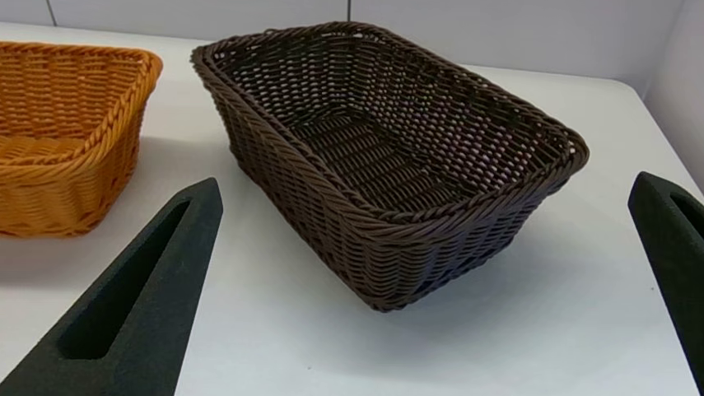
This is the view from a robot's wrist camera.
Question: Which is more close to camera, the dark brown basket near column 387, row 155 or point column 524, row 216?
Answer: Closer: point column 524, row 216

Question: Tell me the distance from the viewpoint to point column 466, row 29. A rough figure will do.
Answer: That's 28 inches.

Question: how far away is point column 152, row 118 from the camera in this shot
A rough figure will do.
Answer: About 23 inches from the camera.

Question: Taking depth into account, what's the distance between point column 524, row 216 and the dark brown basket near column 387, row 155? A rough figure will do.
Answer: About 7 inches apart.

Question: between point column 67, row 2 and point column 80, row 98 which is further from camera
Answer: I think point column 67, row 2.

